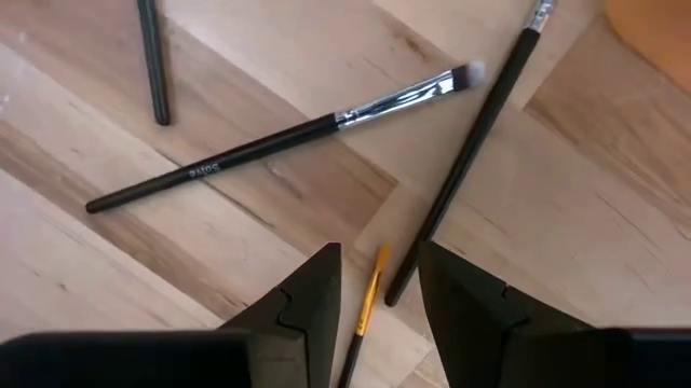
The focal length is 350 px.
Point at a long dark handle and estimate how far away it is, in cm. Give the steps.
Pixel: (529, 38)
Edges: (387, 304), (533, 30)
Size in the image = sqrt((533 - 387)^2 + (304 - 30)^2) = 310 px
Actual size ≈ 10.6 cm
Distance = focal length * actual size / size in the image = 350 * 10.6 / 310 = 12.0 cm
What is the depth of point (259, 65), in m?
0.122
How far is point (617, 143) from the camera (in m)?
0.116
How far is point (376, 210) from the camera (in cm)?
12.7
